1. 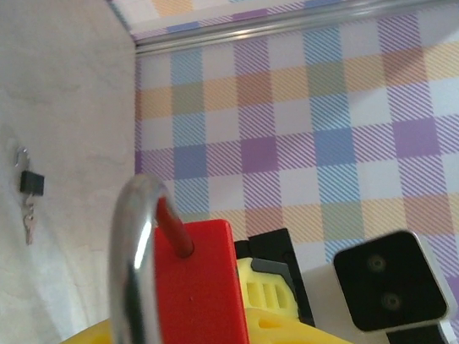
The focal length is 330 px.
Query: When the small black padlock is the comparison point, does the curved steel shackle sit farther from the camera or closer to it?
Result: closer
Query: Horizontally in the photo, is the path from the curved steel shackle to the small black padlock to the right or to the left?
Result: left
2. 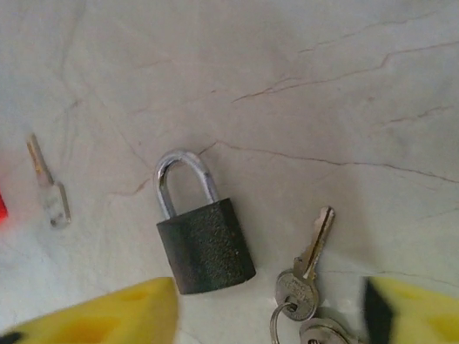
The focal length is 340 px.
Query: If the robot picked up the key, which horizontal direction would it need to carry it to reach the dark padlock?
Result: left
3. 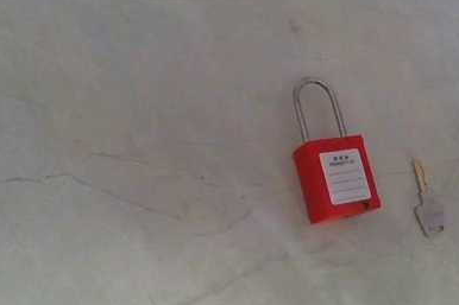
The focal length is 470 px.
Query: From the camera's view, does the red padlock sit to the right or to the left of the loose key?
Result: left
